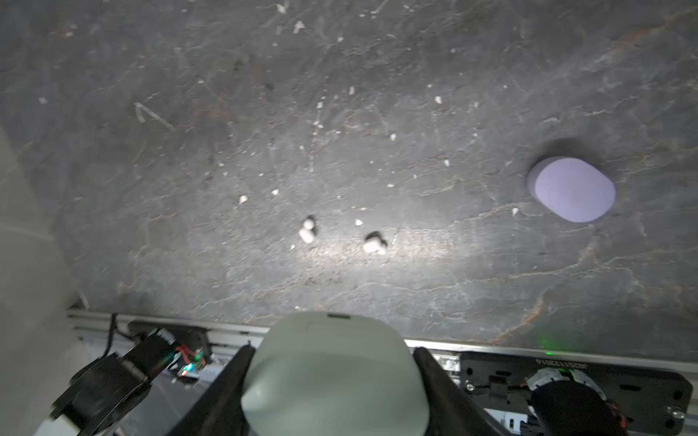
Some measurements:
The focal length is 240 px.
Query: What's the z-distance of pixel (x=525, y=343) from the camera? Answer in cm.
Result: 28 centimetres.
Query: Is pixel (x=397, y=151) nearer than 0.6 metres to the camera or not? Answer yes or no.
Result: Yes.
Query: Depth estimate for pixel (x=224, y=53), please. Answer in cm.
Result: 28 centimetres.
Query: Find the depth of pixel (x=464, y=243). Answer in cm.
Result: 26 centimetres.
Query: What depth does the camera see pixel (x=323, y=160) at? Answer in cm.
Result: 28 centimetres.
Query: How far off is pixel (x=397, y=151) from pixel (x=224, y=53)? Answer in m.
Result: 0.22 metres.
